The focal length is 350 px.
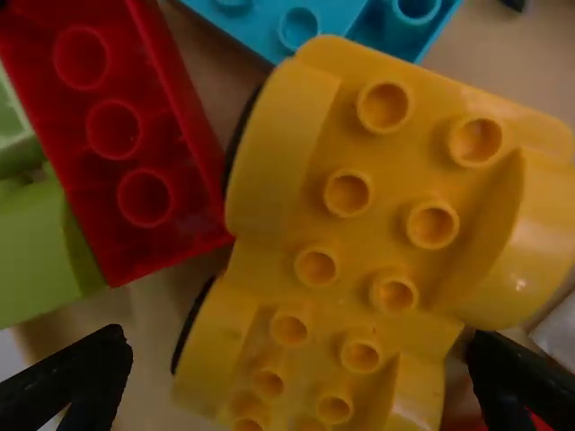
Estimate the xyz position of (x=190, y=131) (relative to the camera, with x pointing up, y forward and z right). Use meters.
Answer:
(0.019, 0.077, -0.023)

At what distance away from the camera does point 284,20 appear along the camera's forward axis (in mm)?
70

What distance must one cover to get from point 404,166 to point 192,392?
67mm

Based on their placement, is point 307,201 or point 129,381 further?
point 129,381

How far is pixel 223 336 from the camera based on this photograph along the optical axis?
7.5 cm

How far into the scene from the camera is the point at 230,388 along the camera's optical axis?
80 mm

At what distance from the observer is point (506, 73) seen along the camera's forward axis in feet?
0.288

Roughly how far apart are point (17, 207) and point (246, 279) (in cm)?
5.5

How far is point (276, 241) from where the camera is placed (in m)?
0.070

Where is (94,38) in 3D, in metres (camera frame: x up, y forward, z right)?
(0.039, 0.075, -0.043)

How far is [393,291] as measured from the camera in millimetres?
71

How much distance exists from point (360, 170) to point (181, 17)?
2.64 inches

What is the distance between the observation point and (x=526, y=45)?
8.6 cm

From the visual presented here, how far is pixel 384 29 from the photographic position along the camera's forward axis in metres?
0.075

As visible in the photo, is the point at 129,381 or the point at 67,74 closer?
the point at 67,74

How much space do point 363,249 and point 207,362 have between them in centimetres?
4.1

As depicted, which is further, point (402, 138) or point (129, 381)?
point (129, 381)
